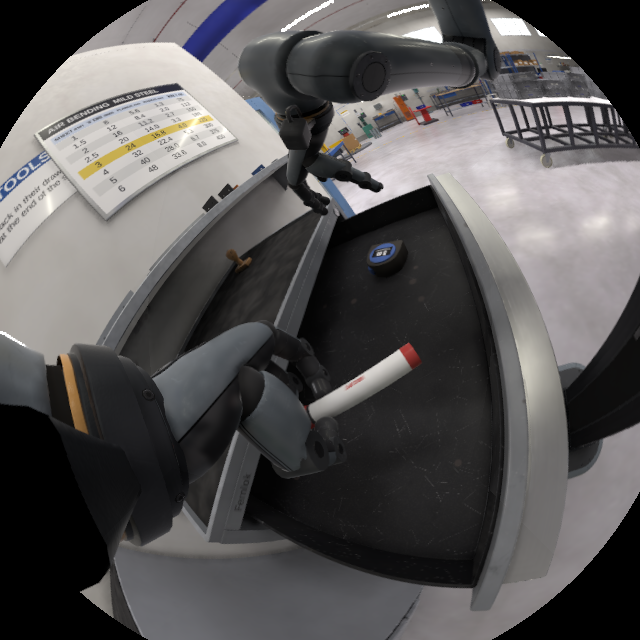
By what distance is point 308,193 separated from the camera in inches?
11.48

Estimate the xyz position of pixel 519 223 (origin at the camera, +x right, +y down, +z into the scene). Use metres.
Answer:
(1.541, -0.745, 1.069)

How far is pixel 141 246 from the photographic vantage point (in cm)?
49.0

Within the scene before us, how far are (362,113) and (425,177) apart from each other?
982.7 centimetres

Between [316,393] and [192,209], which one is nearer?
[316,393]

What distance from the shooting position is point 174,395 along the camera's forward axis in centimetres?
5.2

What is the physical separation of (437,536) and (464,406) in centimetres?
14.2

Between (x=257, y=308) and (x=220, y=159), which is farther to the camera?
(x=220, y=159)

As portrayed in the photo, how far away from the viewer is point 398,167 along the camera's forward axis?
3.146 metres

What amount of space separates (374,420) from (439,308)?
17.5 centimetres

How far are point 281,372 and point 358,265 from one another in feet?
1.167

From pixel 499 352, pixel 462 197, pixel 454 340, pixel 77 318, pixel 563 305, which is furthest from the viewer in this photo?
pixel 563 305

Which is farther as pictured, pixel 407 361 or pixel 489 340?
pixel 489 340

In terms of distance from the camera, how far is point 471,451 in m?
0.152

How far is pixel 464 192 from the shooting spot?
0.860 ft

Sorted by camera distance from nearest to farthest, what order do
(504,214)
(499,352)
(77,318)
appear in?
(499,352) → (77,318) → (504,214)

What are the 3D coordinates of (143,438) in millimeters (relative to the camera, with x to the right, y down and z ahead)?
(-39, 26, 32)

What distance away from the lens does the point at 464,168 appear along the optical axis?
1915 mm

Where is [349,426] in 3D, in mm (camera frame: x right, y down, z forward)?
(38, 137, 257)

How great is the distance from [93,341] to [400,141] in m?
7.328

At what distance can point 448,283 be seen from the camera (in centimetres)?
28.7

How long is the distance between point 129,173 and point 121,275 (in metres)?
0.386

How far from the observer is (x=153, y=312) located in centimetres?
50.9
